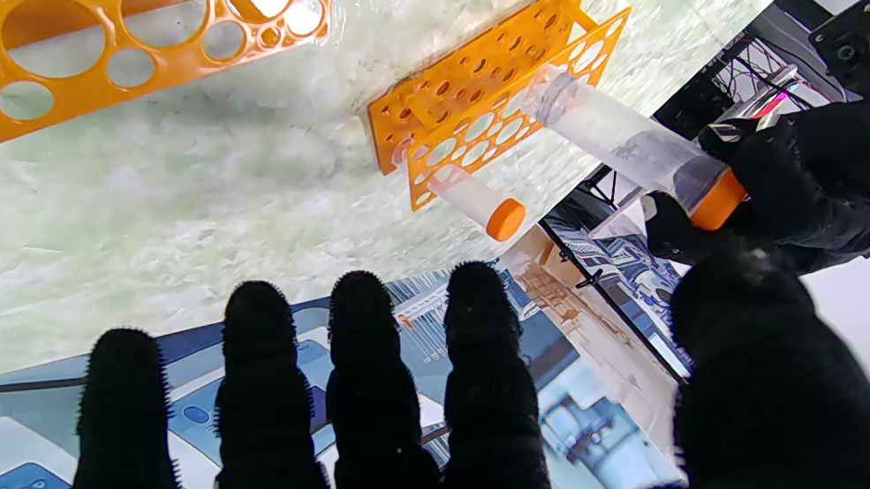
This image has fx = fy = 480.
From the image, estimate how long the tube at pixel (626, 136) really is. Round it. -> Looks like 5 in.
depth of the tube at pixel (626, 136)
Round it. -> The camera is 10 in from the tube at pixel (626, 136).
